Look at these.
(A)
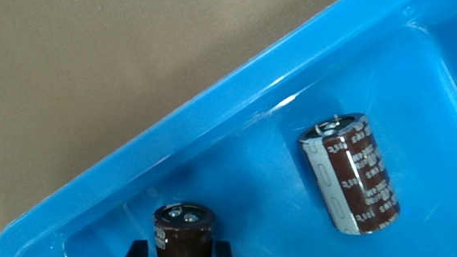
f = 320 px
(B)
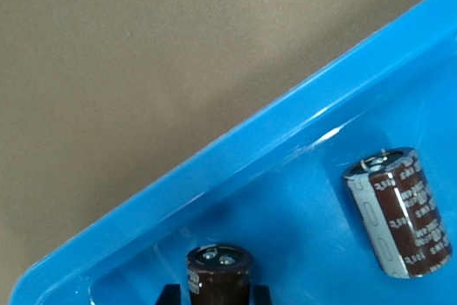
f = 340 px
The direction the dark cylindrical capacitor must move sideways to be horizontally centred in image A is left.
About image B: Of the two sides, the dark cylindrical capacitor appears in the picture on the right.
